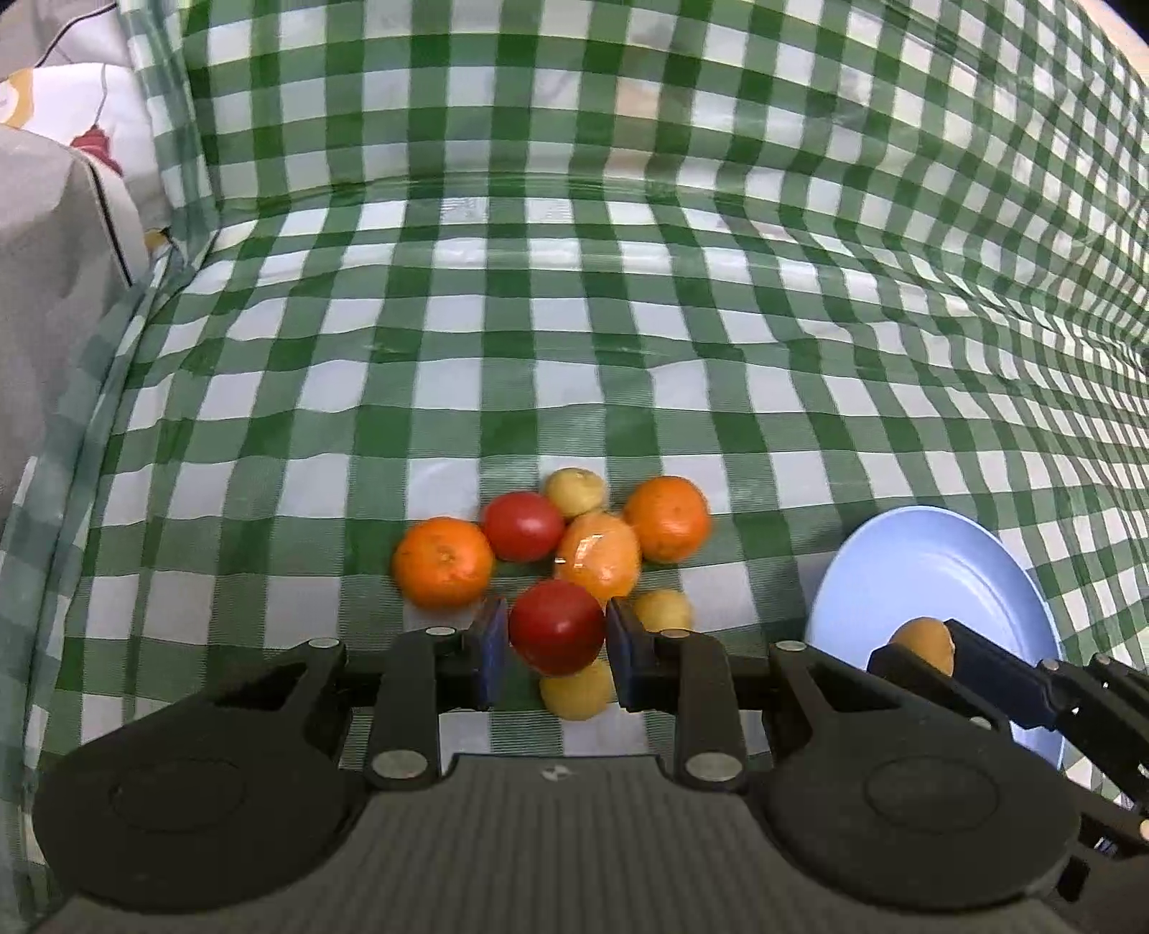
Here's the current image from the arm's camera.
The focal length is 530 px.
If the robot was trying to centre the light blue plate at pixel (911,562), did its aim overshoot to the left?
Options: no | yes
yes
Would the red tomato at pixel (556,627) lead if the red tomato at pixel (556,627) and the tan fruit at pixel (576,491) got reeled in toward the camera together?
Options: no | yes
yes
